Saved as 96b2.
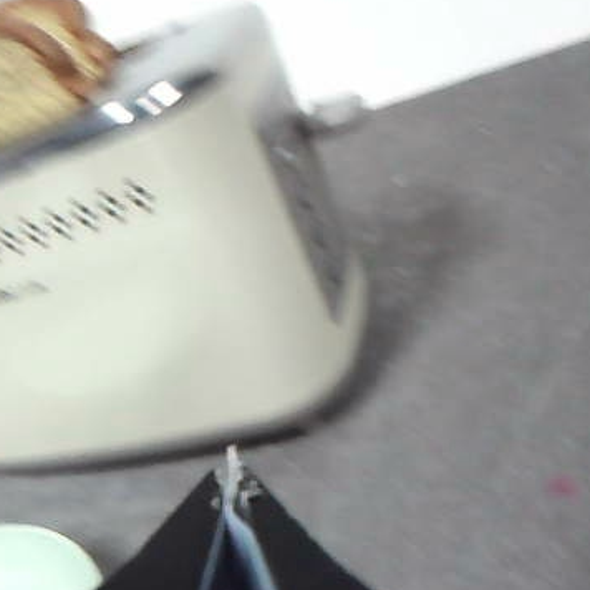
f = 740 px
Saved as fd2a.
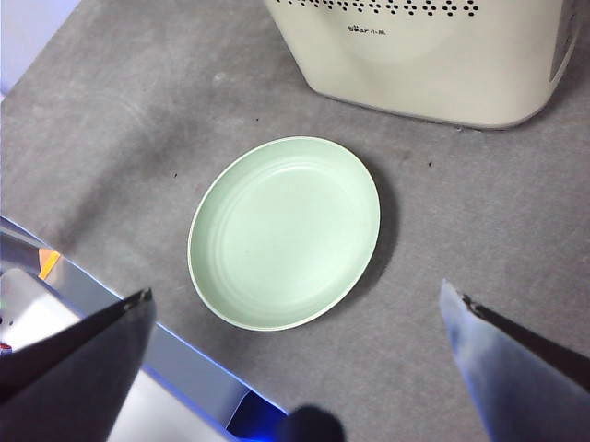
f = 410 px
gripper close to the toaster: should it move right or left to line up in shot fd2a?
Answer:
right
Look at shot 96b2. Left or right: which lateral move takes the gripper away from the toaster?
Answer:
right
